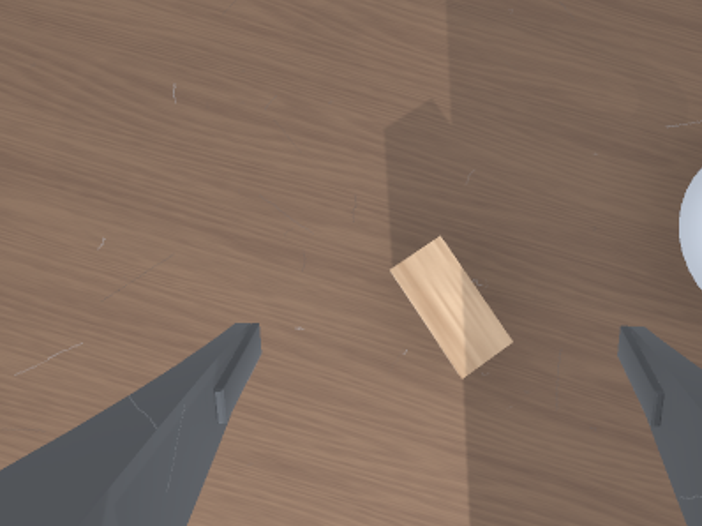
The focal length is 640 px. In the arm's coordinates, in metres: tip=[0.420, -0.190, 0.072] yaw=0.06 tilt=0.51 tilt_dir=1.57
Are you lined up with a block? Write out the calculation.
Block: pixel (450, 306)
Where the gripper would land: (431, 332)
Error right in the image: about 0.008 m
Error up in the image: about 0.010 m
Image right, in the arm's axes = (cos(yaw), sin(yaw)) = (cos(0.06), sin(0.06)) = (0.998, 0.060)
Image up, in the arm's axes = (-sin(yaw), cos(yaw)) = (-0.060, 0.998)
Move = error right * image right + error up * image up = 0.008 * (0.998, 0.060) + 0.010 * (-0.060, 0.998) = (0.007, 0.010) m
Target = tip + move = (0.420, -0.190) + (0.007, 0.010) = (0.427, -0.180) m
Length of the move = sqrt(0.007^2 + 0.010^2) = 0.012 m
Lined up (within 0.02 m)? 0.012 < 0.02, so yes
